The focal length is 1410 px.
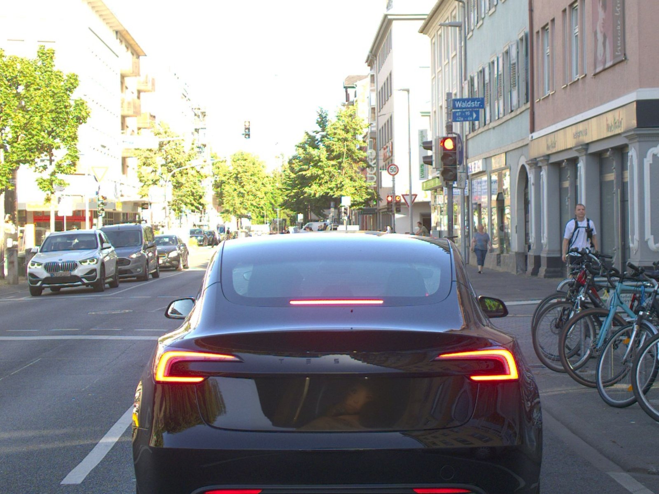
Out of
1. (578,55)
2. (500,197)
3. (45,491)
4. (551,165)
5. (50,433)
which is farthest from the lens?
(500,197)

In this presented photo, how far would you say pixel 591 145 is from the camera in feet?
106

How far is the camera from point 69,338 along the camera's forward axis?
18872 mm

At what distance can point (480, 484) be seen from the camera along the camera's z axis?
578 centimetres

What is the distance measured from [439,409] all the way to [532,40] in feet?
123

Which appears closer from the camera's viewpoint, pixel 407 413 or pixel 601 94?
pixel 407 413

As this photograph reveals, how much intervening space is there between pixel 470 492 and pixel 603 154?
27.2 meters

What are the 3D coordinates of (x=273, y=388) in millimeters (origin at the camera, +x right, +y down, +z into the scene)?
(-235, 586, 5878)

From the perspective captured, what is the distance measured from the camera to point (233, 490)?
5.69 m

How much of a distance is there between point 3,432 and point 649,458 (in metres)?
4.65

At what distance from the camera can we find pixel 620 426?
10.4 metres

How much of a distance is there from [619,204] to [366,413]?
27.4m

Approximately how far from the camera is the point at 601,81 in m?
32.0

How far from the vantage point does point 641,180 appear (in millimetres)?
27676

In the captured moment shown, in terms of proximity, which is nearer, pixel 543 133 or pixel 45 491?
pixel 45 491

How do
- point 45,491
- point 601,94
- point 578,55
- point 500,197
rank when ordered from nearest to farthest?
point 45,491, point 601,94, point 578,55, point 500,197

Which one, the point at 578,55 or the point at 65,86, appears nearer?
the point at 578,55

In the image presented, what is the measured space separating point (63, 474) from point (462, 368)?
146 inches

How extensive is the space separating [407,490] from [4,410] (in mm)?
6763

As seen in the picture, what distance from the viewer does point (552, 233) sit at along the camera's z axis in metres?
39.0

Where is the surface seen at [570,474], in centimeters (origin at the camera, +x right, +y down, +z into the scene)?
(143, 134, 834)

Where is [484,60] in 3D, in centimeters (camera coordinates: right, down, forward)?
(584, -696, 5296)

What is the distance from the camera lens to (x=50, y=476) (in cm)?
864
